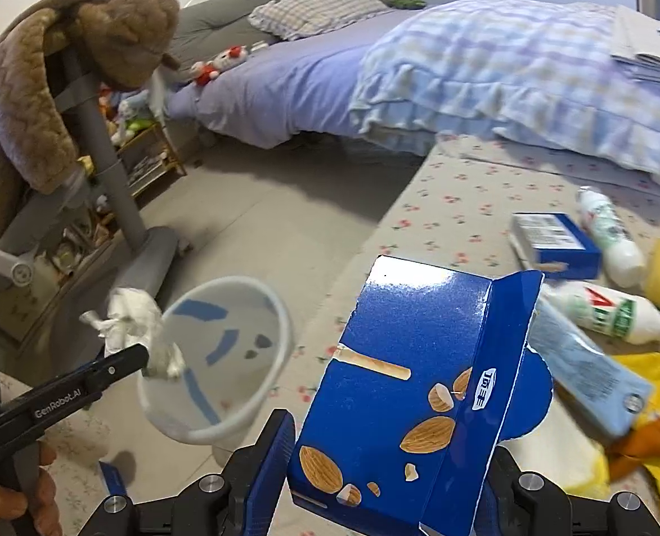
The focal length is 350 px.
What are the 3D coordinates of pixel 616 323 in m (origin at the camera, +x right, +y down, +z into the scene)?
(0.200, 0.030, 0.181)

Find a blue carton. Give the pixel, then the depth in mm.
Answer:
(555, 237), 227 mm

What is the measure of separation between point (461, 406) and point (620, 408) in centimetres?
12.2

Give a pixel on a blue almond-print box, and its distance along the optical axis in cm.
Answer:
(414, 383), 9.3 cm

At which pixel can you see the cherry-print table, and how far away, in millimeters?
(426, 203), 363 millimeters

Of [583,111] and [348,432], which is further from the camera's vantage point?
[583,111]

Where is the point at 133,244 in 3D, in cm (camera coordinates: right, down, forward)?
(-59.9, -9.5, 93.7)

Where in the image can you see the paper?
(133, 315)

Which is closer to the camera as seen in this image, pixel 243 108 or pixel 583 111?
pixel 583 111

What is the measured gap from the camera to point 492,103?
1.225ft

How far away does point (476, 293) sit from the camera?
0.10m

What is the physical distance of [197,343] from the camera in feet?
1.36

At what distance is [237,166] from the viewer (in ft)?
4.59

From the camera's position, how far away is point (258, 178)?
1241 millimetres

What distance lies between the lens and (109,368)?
0.19 meters

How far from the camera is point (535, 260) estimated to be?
21.5 cm

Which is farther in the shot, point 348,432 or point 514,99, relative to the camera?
point 514,99

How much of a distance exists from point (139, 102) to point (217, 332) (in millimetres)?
1369

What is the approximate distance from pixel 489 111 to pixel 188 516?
473mm

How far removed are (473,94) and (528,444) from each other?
1.407 ft

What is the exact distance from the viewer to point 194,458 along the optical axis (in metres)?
0.57
